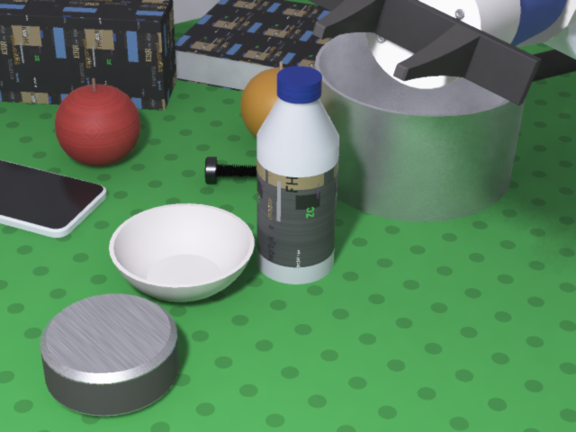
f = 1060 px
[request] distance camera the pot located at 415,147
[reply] 31.2 in
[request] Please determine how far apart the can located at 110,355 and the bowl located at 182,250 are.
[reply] 6.1 in
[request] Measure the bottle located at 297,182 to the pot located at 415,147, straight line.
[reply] 4.8 in
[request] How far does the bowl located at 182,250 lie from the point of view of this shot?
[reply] 30.9 in
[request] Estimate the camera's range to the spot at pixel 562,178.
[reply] 34.9 in
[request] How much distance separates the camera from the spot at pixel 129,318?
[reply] 26.5 in
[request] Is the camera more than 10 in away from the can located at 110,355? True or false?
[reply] true
